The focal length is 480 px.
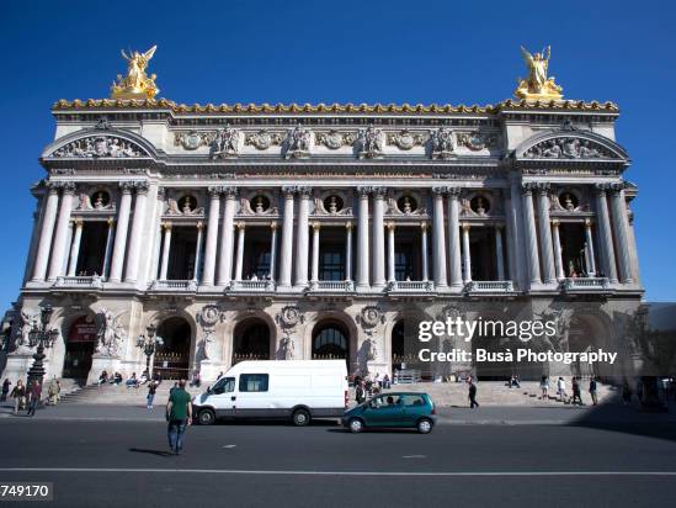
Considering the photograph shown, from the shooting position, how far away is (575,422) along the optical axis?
20.0m

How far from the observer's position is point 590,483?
848cm

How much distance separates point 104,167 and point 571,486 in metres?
39.9

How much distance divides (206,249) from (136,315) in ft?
23.2

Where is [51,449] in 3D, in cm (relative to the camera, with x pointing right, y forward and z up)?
(-706, 1183, -480)

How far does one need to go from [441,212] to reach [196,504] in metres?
33.4

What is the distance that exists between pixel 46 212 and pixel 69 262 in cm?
426

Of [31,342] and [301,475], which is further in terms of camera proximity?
[31,342]

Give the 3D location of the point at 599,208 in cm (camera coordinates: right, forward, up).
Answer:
(2019, 3739, 348)

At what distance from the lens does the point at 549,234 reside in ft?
120

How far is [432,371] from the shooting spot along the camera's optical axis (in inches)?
1347

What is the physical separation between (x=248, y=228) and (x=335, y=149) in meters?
9.81

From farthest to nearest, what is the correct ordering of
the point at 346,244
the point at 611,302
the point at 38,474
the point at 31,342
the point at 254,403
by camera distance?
1. the point at 346,244
2. the point at 611,302
3. the point at 31,342
4. the point at 254,403
5. the point at 38,474

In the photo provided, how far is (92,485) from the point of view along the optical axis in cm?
799

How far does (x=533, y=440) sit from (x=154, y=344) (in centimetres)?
2423

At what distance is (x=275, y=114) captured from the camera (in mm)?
40760

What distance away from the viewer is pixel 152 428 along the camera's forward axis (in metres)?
17.4

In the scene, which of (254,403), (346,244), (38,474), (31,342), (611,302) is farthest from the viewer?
(346,244)

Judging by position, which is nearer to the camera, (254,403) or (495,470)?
(495,470)

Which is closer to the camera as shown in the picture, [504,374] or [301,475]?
[301,475]

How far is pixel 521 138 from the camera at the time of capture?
129ft

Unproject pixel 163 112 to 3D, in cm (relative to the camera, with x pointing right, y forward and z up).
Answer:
(-1457, 4013, 1175)

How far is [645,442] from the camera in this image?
14.2 m
